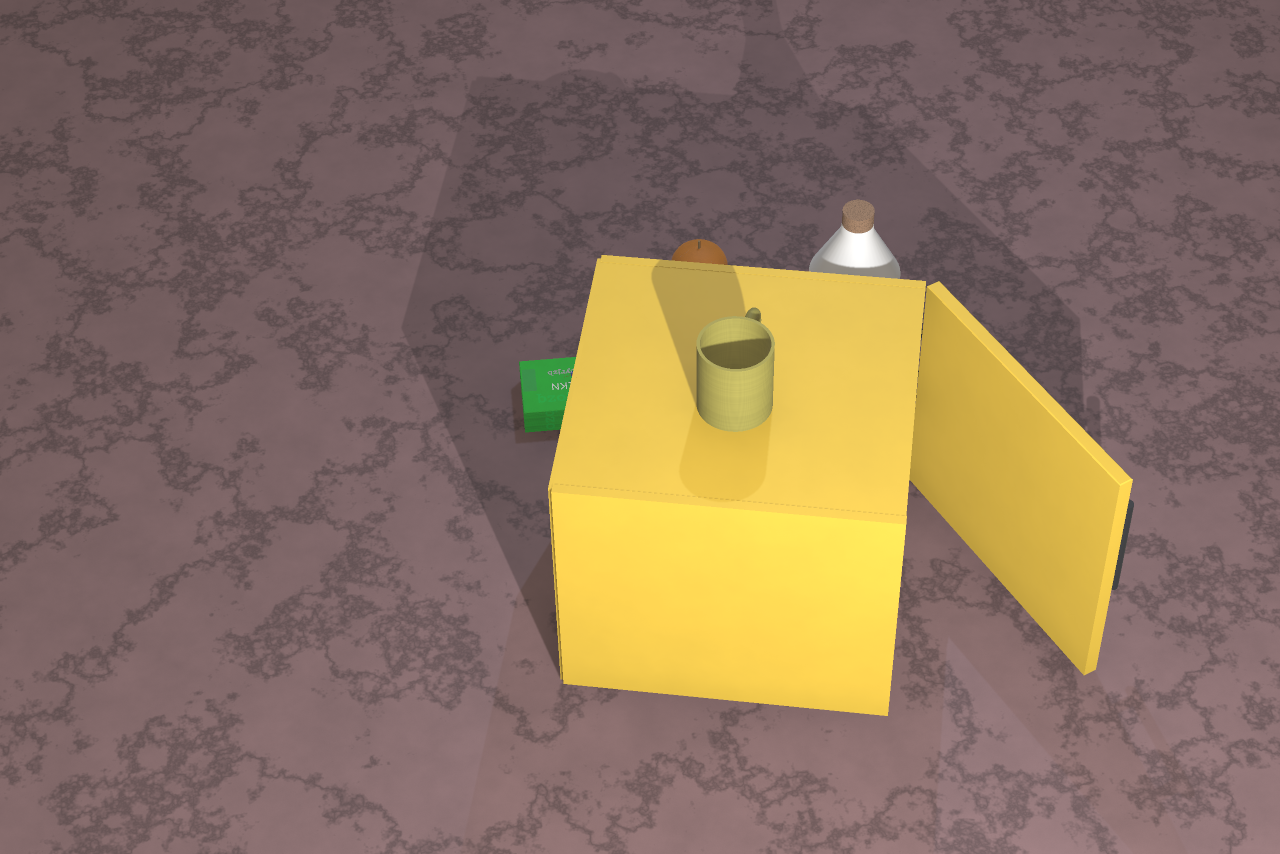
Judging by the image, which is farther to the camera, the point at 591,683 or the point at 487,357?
the point at 487,357

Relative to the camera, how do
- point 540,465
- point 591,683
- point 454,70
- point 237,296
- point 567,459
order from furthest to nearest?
point 454,70 → point 237,296 → point 540,465 → point 591,683 → point 567,459

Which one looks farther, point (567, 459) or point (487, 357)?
point (487, 357)

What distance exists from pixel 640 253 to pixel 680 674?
612 mm

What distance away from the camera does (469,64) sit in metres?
2.968

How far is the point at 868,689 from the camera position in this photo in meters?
2.273

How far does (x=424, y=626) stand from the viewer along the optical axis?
2.380 metres

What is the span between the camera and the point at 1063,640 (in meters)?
2.332

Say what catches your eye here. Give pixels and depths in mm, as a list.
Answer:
- mug (735, 372): 2121 mm

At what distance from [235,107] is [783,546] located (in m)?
1.098

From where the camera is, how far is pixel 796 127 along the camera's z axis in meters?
2.878

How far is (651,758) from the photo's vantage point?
227.0 cm

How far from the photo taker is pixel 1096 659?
7.595 feet

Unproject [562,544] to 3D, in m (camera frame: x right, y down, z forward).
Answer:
(-0.069, 0.104, 2.180)

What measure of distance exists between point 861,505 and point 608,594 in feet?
0.846

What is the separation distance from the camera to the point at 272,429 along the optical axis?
2561mm

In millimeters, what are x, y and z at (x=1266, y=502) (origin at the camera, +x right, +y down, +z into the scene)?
(629, 76, 2471)

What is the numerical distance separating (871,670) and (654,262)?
1.422 ft
